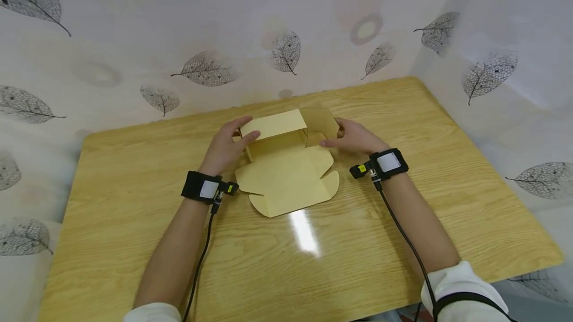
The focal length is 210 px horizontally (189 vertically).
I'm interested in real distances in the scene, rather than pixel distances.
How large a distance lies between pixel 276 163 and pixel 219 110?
0.837 ft

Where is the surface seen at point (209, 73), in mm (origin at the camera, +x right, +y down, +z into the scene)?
(-180, -225, 492)

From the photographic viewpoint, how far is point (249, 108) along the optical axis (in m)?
0.617

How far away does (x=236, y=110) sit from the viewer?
61.5 cm

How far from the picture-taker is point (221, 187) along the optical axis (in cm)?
40.7

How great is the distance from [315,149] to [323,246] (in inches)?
9.99

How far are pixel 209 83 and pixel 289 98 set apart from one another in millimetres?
229

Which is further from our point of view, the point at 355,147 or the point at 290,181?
the point at 290,181

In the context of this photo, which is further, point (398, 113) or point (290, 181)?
point (398, 113)

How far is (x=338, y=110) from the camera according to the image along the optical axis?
602 mm

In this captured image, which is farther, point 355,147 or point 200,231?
point 355,147

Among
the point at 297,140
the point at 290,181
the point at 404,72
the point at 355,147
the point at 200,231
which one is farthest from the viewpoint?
the point at 404,72

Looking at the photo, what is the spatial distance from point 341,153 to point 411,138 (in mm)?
185

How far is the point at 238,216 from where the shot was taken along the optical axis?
0.469 m

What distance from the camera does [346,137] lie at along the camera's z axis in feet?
1.513

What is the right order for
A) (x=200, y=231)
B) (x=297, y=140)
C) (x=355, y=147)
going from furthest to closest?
(x=297, y=140), (x=355, y=147), (x=200, y=231)

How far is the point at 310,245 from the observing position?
0.431 metres

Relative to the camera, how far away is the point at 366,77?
628 mm

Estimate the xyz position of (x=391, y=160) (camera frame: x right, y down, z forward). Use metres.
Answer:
(0.194, -0.002, 0.392)

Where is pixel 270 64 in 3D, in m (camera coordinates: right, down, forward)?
(-0.039, -0.253, 0.499)

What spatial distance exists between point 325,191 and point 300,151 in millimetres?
131

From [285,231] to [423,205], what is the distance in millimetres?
266

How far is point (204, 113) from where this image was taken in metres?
0.615
